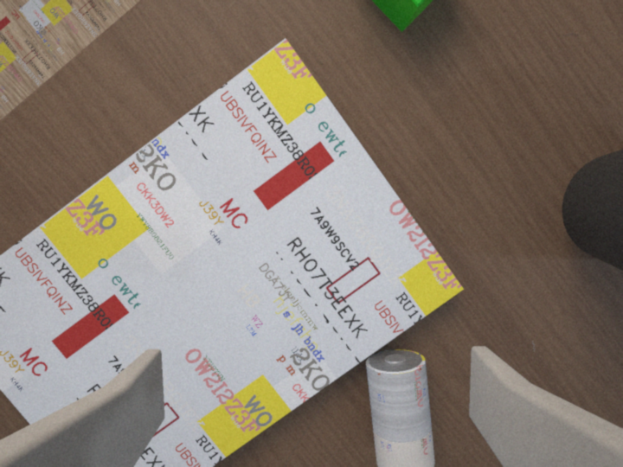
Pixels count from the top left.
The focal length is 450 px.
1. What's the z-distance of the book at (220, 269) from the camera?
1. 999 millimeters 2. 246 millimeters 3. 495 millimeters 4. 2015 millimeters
2.
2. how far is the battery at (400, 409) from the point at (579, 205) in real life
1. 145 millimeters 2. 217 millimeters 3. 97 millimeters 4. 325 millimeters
1.
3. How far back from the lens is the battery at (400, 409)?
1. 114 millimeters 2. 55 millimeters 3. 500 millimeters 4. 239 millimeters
4.
